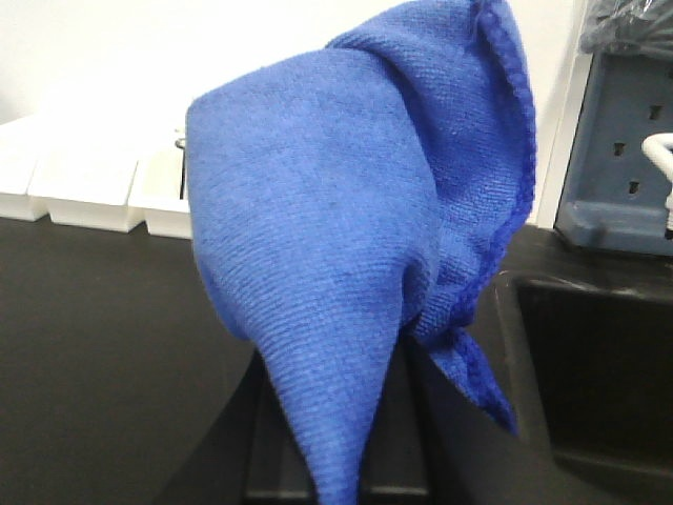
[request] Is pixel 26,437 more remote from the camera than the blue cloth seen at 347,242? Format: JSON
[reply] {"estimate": true}
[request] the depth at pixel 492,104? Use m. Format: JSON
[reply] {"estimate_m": 0.121}
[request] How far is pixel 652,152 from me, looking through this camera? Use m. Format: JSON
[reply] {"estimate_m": 0.587}
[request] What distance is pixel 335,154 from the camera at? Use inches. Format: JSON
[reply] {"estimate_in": 4.2}
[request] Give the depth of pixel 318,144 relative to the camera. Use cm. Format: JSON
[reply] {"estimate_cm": 10.8}
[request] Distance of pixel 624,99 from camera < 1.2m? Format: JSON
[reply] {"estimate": true}
